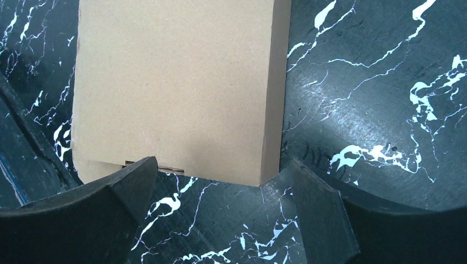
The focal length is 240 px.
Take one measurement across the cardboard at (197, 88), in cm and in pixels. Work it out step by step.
Real span ≈ 19.6 cm
Endpoints: (75, 81), (283, 93)
Apparent span = √((283 - 75)² + (93 - 81)²) = 208 px
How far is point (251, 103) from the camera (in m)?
0.17
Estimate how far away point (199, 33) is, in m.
0.18
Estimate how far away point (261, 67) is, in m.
0.17
